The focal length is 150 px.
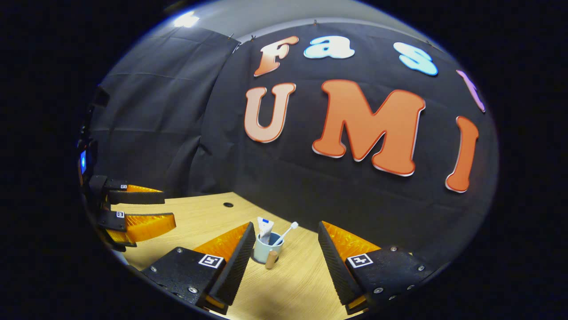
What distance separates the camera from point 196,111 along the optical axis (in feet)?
2.256

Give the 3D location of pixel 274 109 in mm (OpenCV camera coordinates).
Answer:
(-49, -285, 606)

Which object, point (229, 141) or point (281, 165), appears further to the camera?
point (229, 141)

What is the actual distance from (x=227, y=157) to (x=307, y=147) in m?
0.521

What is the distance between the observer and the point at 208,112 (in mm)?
751

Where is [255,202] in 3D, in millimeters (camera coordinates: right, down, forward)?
(-170, 249, 775)

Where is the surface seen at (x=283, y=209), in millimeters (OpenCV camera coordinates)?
(-7, 250, 667)

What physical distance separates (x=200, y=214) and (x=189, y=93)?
760 millimetres

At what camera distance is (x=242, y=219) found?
0.617 meters

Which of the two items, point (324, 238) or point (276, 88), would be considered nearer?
point (324, 238)

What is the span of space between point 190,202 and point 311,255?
26.23 inches

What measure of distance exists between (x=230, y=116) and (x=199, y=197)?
57.4 cm

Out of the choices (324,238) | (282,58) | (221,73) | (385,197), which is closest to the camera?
(324,238)

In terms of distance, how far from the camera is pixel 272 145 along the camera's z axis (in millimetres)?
644

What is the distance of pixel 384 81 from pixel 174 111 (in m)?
0.986

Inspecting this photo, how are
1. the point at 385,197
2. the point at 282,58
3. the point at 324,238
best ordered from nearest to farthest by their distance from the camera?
the point at 324,238
the point at 385,197
the point at 282,58

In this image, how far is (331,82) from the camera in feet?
1.451

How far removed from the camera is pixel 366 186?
43.9 centimetres

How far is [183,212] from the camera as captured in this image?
1.669 ft

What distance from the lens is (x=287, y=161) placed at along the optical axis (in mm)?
611

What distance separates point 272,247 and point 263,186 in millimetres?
417

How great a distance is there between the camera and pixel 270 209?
0.719m
